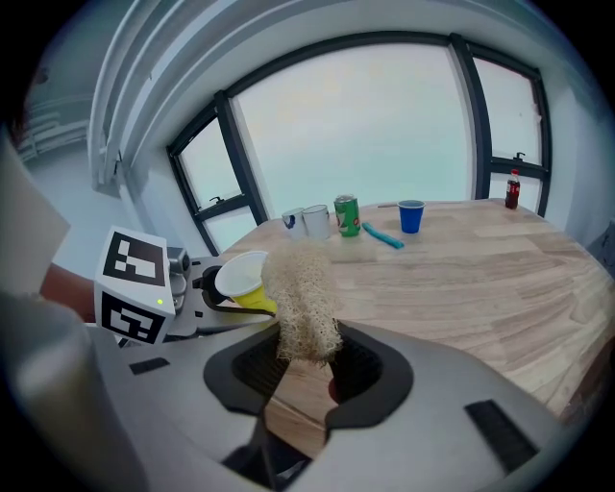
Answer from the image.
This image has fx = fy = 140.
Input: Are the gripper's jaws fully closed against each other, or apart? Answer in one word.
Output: Apart
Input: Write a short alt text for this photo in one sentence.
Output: A gripper with a beige, fibrous scrubber between its jaws faces a wooden table with cups, a can and a bottle in front of large windows.
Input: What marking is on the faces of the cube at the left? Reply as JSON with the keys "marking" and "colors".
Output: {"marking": "square marker code", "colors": ["black", "white"]}
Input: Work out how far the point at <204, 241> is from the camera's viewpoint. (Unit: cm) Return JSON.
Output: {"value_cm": 151.5}
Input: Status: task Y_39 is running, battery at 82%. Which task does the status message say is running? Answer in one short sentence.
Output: The running task is Y_39.
